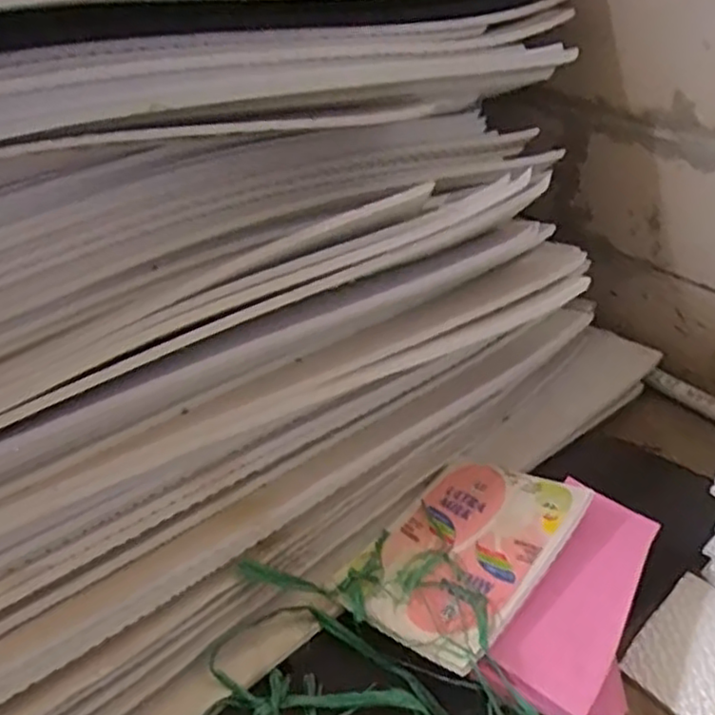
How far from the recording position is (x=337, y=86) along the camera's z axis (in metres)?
0.819

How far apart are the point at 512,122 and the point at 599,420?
19.07 inches

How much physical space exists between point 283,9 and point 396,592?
661mm

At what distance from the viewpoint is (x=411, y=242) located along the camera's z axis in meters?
0.800

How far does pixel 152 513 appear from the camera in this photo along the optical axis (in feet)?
2.378

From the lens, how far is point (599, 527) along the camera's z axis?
0.793 meters

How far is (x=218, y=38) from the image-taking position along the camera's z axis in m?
0.734

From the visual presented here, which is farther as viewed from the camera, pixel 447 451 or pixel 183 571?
pixel 447 451

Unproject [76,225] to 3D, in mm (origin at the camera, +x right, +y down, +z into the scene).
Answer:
(-306, -143, 747)

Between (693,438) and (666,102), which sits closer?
(666,102)

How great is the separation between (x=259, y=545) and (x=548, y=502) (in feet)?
1.117

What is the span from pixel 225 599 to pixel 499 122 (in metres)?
0.799

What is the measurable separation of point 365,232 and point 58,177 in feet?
1.119

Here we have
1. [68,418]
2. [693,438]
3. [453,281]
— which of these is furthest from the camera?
[693,438]

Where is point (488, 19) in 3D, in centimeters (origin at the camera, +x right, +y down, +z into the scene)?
(18.4, -47.5, 96.4)

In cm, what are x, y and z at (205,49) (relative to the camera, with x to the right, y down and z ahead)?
(-15.9, -32.3, 72.1)

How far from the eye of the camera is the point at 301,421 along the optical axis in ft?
2.670

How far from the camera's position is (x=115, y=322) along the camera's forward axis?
2.292 ft

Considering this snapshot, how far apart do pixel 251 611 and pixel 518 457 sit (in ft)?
1.438

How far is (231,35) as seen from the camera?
740mm

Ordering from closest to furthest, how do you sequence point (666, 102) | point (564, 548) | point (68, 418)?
point (68, 418) → point (564, 548) → point (666, 102)

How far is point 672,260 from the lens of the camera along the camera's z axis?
1.060m

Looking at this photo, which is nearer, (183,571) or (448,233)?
(183,571)
